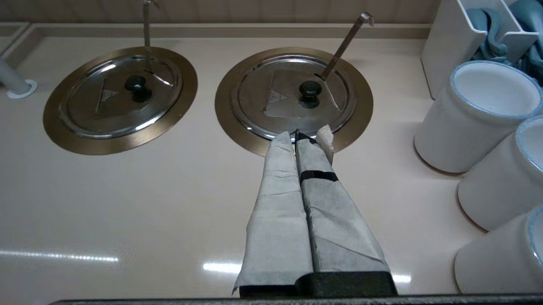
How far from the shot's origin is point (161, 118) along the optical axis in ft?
1.624

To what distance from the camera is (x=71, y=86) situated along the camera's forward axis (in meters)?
0.546

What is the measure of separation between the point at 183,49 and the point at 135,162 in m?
0.303

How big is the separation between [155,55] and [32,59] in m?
0.275

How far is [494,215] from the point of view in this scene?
0.352 meters

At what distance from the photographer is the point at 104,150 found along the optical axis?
0.453 metres

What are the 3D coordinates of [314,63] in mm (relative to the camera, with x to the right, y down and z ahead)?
(85, -189, 578)

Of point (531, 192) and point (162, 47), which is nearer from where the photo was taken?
point (531, 192)

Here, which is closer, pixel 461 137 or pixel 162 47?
pixel 461 137

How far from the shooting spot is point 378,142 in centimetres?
47.3

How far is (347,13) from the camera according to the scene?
0.611 meters

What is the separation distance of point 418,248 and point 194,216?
1.033 ft

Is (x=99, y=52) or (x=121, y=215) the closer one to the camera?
(x=121, y=215)

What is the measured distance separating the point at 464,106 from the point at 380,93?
199mm

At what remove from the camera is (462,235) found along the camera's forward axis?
1.257ft

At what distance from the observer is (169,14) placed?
61.9 centimetres

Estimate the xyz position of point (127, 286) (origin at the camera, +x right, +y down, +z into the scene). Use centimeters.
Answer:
(-18.3, 16.8, 34.0)

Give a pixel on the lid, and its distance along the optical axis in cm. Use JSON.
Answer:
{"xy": [275, 115], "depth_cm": 50.1}
